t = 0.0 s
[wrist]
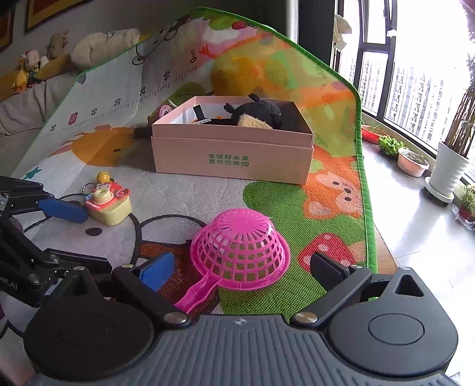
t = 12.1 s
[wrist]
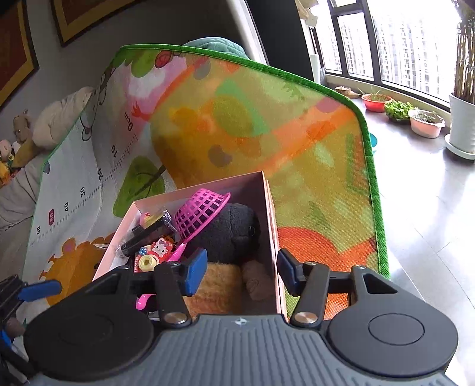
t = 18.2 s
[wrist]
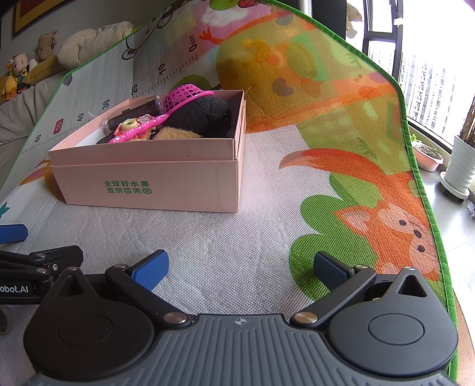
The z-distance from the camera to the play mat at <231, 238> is 169 mm.
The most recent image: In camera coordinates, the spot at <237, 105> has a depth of 290 mm.
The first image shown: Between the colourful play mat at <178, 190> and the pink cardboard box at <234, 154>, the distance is 79 mm.
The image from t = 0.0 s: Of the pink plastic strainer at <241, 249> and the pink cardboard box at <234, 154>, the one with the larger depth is the pink cardboard box.
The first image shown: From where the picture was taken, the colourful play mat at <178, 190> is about 255 mm away.
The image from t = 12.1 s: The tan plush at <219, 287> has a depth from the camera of 191 mm.
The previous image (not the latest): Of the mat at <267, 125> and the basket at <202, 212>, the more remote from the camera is the mat.
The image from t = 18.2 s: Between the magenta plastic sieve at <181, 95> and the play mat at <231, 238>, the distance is 188 mm.
